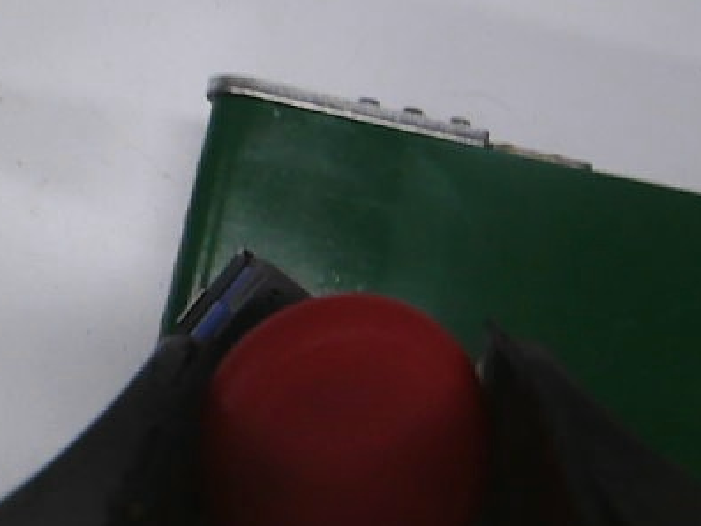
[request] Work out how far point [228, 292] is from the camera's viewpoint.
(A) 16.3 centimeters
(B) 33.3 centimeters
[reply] A
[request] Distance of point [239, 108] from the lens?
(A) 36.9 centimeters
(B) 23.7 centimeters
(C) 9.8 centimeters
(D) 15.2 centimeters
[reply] B
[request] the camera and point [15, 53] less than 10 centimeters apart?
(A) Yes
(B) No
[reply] B
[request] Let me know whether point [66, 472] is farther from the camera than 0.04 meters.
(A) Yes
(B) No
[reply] A
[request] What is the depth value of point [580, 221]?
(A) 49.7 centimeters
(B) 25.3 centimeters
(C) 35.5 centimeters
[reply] B
